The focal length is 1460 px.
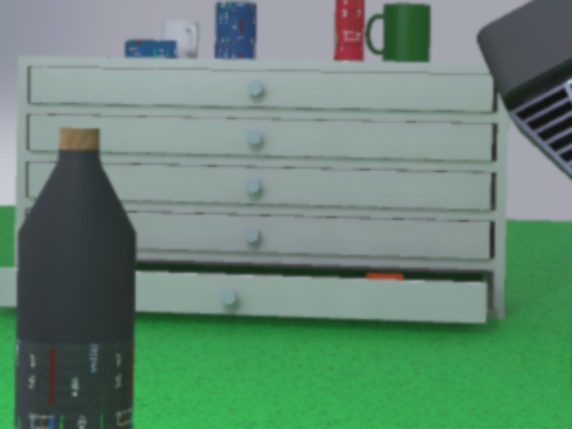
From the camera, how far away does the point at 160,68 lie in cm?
256.0

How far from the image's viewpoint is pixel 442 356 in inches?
80.95

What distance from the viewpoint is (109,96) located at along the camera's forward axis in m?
2.548

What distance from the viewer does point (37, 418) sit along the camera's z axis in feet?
3.538

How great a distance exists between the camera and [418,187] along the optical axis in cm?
247.4

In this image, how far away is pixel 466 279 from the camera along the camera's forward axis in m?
2.551

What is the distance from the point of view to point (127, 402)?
1.101 metres

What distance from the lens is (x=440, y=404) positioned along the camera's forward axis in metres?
1.696

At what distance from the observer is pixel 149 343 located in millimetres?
2137
